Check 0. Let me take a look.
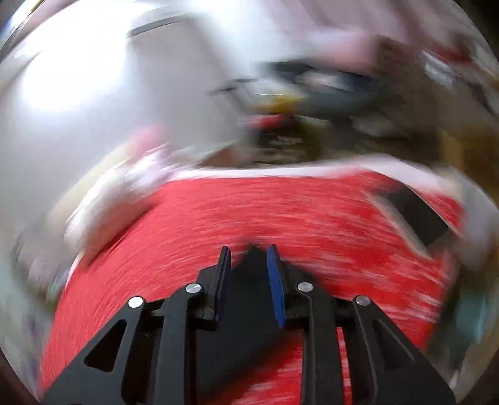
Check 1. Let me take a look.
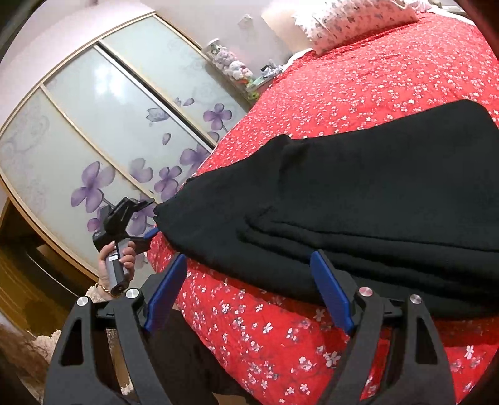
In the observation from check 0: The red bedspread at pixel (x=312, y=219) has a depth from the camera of 12.1 inches.
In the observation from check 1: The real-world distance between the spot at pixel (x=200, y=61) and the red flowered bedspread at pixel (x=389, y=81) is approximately 89.8 inches.
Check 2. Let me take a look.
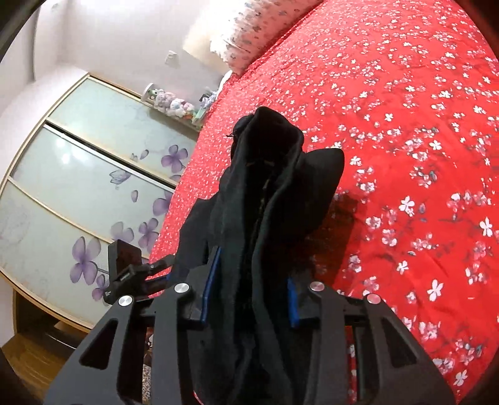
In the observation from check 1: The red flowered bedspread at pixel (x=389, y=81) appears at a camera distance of 9.8 inches.
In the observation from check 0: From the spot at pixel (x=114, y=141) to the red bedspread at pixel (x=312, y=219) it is 78.7 inches.
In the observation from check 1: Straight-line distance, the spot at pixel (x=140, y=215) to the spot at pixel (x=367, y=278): 66.0 inches.
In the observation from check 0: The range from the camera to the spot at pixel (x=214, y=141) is 81.4 inches.
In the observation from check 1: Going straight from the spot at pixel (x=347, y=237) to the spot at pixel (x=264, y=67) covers 81.1 inches.
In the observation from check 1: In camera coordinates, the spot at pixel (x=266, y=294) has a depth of 6.6 inches.
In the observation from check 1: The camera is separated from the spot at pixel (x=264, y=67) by 64.0 inches.
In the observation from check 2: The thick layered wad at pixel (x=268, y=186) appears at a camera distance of 4.3 inches.
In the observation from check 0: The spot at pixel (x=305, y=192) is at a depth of 15.1 inches.
